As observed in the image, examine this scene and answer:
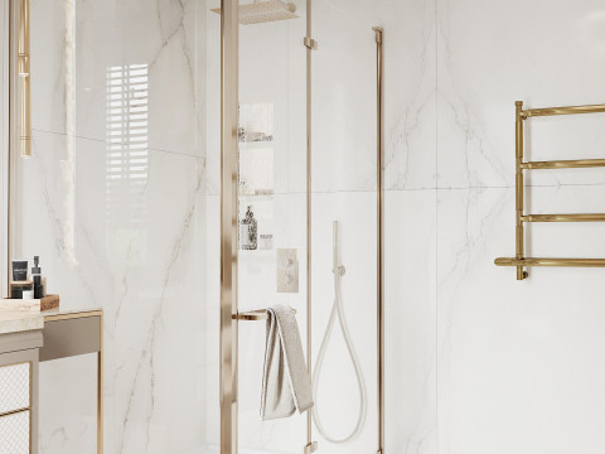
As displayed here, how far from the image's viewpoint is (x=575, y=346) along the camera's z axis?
9.53ft

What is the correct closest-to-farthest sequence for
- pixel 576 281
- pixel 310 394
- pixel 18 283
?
1. pixel 18 283
2. pixel 310 394
3. pixel 576 281

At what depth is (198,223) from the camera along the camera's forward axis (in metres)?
2.02

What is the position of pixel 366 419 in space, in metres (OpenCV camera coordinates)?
(0.27, 0.82, 3.02)

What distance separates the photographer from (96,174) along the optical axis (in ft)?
6.65

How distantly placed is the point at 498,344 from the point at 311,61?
1.44 meters

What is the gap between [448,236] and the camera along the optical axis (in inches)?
122

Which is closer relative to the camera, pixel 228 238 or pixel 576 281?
pixel 228 238

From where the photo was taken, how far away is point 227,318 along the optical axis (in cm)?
206

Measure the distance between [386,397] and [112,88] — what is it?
1.88 metres

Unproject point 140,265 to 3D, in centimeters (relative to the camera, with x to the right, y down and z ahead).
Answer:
(-46, 11, 200)

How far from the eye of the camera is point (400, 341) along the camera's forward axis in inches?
125

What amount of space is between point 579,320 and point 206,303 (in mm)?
1650

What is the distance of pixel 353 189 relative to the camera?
2.89 meters

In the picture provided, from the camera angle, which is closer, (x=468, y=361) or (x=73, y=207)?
(x=73, y=207)

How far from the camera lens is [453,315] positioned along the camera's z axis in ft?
10.1

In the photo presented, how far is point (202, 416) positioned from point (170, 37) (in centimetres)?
109

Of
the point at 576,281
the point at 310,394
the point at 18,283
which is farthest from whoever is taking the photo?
the point at 576,281

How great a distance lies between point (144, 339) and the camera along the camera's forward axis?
2016mm

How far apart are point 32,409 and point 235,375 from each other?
22.8 inches

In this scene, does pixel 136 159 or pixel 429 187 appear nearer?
pixel 136 159

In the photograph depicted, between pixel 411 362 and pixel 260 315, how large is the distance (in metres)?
1.20

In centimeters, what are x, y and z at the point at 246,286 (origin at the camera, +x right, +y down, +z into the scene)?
(-17, 18, 211)
